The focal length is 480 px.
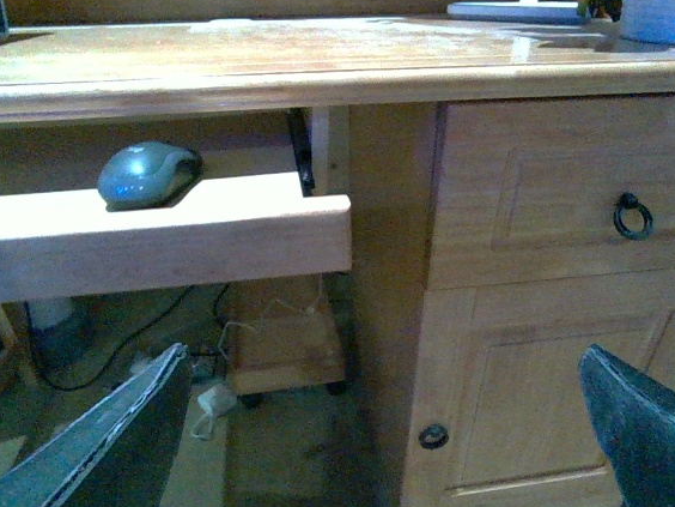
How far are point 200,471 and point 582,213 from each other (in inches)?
32.63

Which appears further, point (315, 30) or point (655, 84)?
point (315, 30)

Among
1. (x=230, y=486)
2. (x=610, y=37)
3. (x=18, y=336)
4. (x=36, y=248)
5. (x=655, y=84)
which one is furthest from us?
(x=18, y=336)

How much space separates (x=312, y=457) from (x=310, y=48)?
767 mm

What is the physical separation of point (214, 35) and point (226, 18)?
10.74 inches

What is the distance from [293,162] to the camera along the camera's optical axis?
38.1 cm

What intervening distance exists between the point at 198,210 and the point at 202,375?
3.108ft

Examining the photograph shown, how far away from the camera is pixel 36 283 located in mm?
283

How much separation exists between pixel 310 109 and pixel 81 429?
1.154 feet

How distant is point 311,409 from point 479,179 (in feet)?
2.444

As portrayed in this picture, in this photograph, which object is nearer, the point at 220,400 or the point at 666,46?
the point at 666,46

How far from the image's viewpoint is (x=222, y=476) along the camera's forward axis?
91.7 centimetres

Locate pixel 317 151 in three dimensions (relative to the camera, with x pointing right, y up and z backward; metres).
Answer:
(-0.016, 0.085, -0.398)

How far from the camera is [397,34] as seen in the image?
57.6 cm

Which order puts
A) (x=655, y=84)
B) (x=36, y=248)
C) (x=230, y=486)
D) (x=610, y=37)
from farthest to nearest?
1. (x=230, y=486)
2. (x=610, y=37)
3. (x=655, y=84)
4. (x=36, y=248)

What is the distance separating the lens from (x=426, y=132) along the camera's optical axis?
45.6 centimetres

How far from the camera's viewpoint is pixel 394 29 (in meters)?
0.624

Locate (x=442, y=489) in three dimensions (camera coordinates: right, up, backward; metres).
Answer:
(0.159, -0.358, -0.716)

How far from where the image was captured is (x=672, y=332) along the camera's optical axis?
0.604 metres

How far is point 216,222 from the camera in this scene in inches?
11.37

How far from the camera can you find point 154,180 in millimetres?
314

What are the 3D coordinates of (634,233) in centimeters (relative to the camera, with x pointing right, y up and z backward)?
(29.7, 2.0, -46.9)

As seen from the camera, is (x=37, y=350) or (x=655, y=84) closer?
(x=655, y=84)
